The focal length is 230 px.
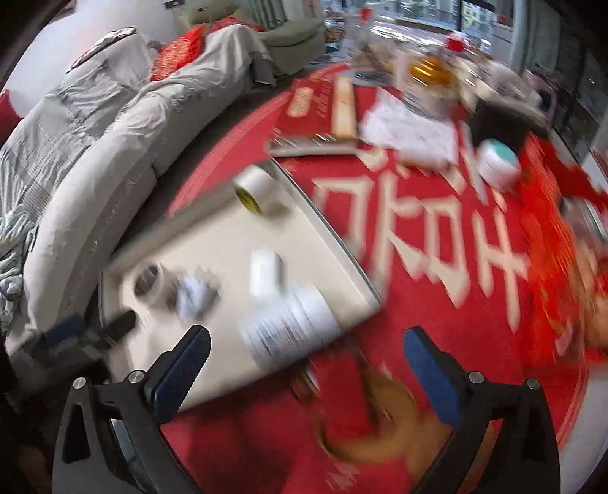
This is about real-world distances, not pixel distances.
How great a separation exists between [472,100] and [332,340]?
19.07 inches

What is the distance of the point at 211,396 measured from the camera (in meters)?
0.15

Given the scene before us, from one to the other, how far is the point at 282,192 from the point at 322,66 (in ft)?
7.02

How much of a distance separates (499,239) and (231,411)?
0.34 meters

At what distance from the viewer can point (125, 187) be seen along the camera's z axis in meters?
0.66

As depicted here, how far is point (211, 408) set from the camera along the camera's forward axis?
173mm

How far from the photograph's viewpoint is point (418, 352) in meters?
0.09

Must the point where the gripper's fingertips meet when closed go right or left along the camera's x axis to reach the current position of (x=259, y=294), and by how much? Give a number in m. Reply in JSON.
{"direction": "left", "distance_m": 0.043}

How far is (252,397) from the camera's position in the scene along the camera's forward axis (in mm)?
176

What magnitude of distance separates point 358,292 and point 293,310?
0.07 metres

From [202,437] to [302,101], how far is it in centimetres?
50.0

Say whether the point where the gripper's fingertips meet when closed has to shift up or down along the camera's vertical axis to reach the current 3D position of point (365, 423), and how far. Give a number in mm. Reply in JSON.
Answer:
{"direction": "down", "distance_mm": 79}

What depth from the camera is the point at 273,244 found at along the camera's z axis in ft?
0.79

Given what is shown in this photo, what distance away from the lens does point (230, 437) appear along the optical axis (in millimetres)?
159

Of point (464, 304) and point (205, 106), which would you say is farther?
point (205, 106)

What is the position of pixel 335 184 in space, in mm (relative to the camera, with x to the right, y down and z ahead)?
(35, -92, 272)

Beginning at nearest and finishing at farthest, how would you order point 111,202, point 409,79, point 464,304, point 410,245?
point 464,304 → point 410,245 → point 409,79 → point 111,202

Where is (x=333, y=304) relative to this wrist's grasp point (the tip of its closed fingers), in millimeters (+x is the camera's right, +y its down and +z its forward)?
(22, 3, 73)

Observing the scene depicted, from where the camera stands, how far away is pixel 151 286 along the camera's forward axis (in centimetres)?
21.5

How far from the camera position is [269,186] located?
0.754ft

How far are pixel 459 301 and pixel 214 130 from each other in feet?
4.77

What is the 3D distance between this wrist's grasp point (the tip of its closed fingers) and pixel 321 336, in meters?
0.04

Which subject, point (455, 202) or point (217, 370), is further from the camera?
point (455, 202)

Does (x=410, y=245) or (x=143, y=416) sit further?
(x=410, y=245)

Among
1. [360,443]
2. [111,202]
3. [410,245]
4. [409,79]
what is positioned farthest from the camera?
[111,202]

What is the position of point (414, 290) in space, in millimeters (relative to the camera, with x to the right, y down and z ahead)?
(99, 28, 199)

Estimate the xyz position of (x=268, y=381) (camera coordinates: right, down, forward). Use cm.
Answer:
(-3.2, 10.5, 18.1)
